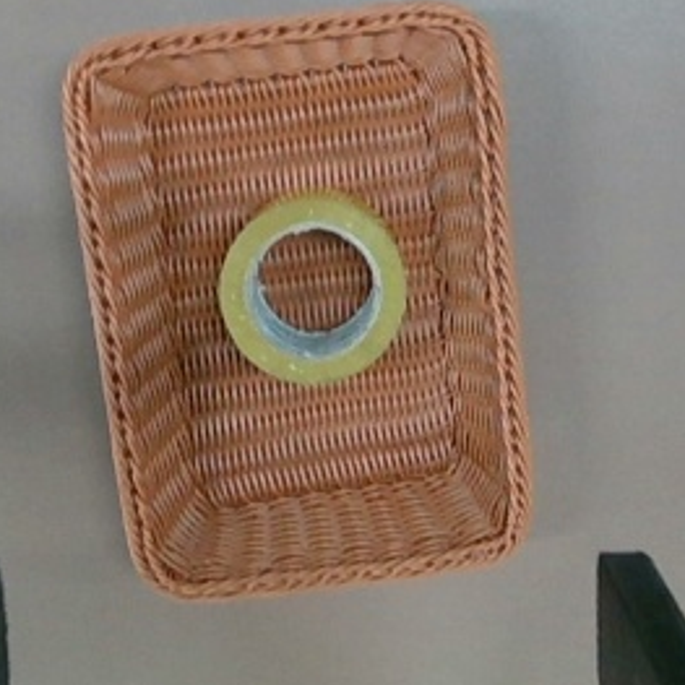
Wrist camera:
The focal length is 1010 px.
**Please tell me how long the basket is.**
about 34.3 centimeters

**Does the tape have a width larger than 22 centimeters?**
no

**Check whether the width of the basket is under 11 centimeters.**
no

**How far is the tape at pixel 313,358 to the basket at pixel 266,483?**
about 10.7 centimeters

